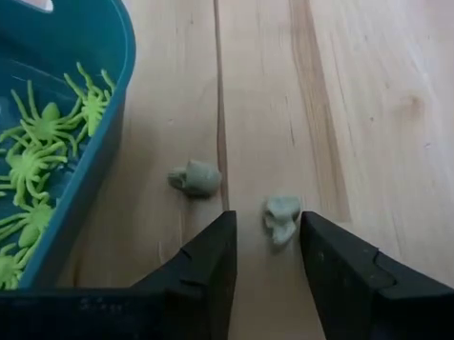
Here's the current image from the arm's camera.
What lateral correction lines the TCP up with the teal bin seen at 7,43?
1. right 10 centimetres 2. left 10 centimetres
2
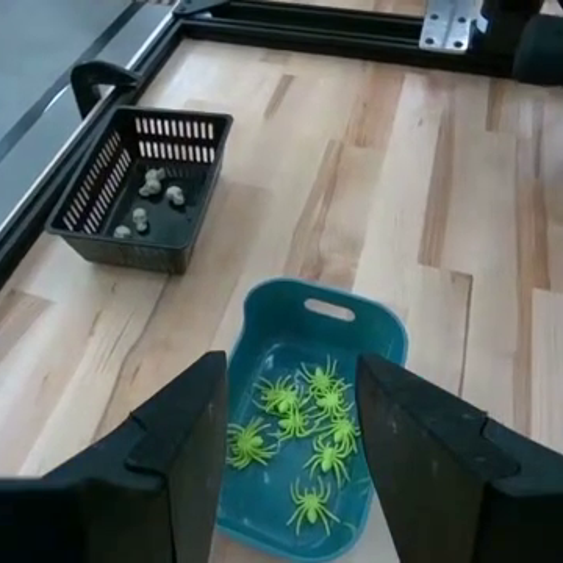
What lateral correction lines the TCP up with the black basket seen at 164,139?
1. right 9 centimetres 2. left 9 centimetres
2
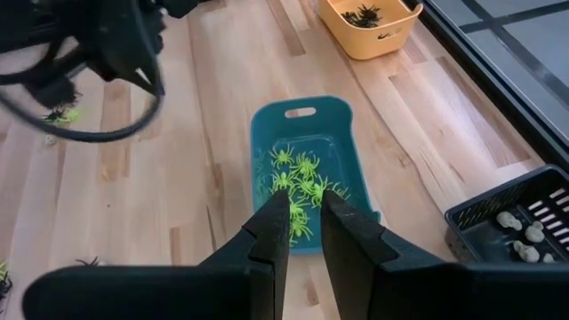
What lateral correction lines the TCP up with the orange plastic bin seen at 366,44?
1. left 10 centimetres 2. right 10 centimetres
2
